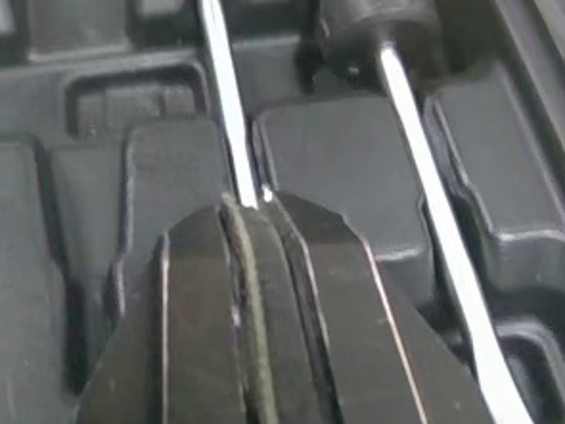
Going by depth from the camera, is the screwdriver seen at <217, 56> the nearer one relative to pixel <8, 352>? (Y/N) N
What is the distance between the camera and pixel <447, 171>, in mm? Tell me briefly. The z-distance from the camera to pixel <447, 171> is 115mm.
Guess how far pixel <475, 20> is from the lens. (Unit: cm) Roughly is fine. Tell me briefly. Pixel <475, 20> lies at roughly 13cm from the camera.
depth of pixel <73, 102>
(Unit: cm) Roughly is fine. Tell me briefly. The range from the camera to pixel <73, 102> is 13cm.
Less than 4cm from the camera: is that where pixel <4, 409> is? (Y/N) N
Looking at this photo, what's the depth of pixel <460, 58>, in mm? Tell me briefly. The distance between the lens and pixel <460, 58> is 128mm.
